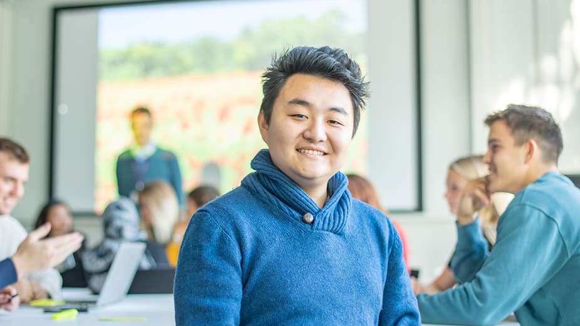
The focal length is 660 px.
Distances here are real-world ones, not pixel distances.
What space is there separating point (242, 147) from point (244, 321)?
3.84 metres

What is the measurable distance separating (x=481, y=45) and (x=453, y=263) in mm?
2539

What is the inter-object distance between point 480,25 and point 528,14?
375mm

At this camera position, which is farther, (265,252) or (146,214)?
(146,214)

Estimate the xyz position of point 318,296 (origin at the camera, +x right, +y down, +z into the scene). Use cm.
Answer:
(5, 26, 127)

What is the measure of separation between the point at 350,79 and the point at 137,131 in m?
4.02

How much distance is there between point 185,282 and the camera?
48.0 inches

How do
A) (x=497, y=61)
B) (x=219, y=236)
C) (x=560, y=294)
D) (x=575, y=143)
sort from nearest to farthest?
(x=219, y=236) → (x=560, y=294) → (x=575, y=143) → (x=497, y=61)

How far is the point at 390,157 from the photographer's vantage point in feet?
15.7

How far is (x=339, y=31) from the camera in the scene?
195 inches

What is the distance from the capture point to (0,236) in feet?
8.65

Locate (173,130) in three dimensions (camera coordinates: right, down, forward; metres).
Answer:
(-0.91, -0.25, 5.13)

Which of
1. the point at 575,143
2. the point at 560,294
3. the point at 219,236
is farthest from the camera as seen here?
the point at 575,143

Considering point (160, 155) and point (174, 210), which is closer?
point (174, 210)

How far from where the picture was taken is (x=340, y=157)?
134 cm

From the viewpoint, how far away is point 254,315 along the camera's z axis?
1249mm

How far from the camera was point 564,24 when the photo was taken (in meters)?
3.73

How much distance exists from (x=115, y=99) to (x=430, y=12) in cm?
250

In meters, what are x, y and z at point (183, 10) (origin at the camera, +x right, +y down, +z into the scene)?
(-0.84, -1.19, 5.18)

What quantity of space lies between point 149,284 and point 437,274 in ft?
8.12

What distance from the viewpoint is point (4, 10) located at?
210 inches

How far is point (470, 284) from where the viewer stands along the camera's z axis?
188 cm

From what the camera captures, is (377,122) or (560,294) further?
(377,122)
